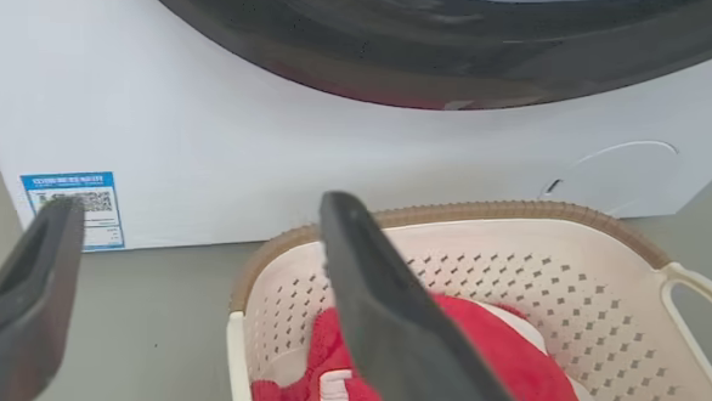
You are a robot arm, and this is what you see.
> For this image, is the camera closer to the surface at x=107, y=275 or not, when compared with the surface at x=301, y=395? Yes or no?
No.
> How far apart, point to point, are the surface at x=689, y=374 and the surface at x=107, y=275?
0.468 meters.
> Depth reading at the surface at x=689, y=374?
0.447 meters.
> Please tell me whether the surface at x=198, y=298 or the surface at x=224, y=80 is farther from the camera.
The surface at x=198, y=298.
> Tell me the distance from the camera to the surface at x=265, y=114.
0.466 meters.
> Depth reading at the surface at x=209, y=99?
0.441 meters.
